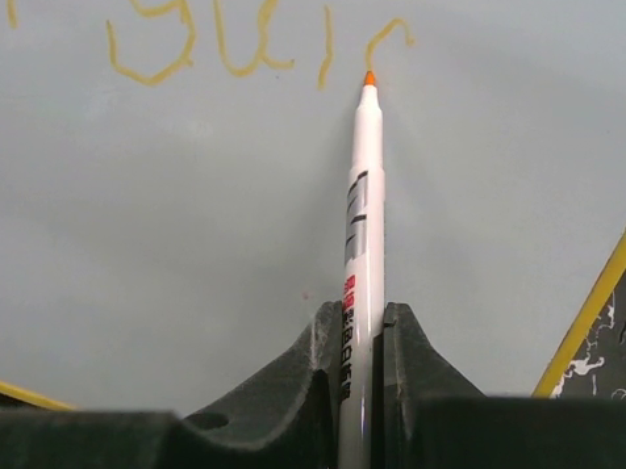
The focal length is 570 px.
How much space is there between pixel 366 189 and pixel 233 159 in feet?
0.20

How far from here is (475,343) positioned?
0.652ft

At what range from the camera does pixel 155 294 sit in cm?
23.1

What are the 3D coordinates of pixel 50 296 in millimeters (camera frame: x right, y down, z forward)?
(-105, 25, 246)

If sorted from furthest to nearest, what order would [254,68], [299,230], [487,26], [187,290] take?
[187,290] → [299,230] → [254,68] → [487,26]

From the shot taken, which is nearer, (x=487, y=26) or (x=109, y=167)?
(x=487, y=26)

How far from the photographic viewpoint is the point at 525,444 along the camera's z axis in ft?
0.10

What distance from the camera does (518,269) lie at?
0.597 ft

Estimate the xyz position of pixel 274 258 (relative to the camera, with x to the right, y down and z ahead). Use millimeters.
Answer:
(-13, 9, 208)

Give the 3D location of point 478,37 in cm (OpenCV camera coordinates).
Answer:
(4.6, -5.5, 15.6)

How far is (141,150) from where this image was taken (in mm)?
203

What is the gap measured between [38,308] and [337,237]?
136 mm

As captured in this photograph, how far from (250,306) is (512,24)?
0.13 metres

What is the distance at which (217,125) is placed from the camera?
0.19 m

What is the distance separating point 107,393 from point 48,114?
4.96 inches

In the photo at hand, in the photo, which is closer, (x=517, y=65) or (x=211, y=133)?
(x=517, y=65)

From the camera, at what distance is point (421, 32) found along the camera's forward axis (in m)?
0.16

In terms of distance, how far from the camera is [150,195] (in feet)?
0.69

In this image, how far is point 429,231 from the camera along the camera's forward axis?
7.29 inches

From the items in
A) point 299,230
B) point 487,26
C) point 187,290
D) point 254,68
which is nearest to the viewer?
point 487,26

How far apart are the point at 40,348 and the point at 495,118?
214mm

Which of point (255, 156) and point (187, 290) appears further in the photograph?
point (187, 290)
